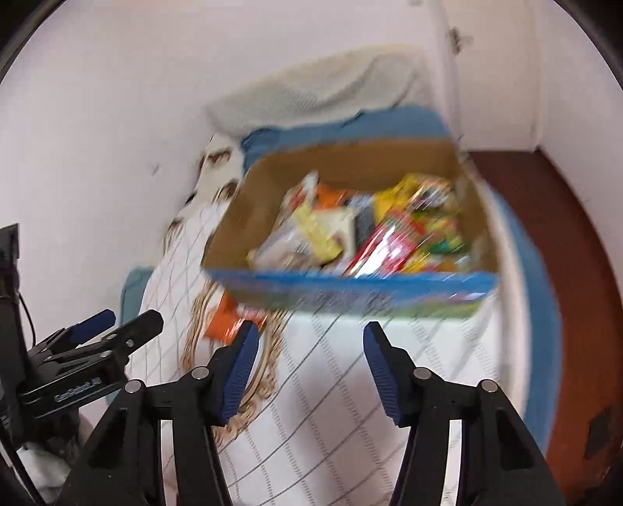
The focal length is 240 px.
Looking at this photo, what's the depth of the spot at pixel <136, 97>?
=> About 842 millimeters.
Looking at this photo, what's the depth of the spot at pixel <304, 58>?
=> About 1087 millimeters.
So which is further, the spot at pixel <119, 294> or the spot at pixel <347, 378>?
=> The spot at pixel <119, 294>.
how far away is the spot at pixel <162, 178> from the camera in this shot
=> About 1110 millimeters.
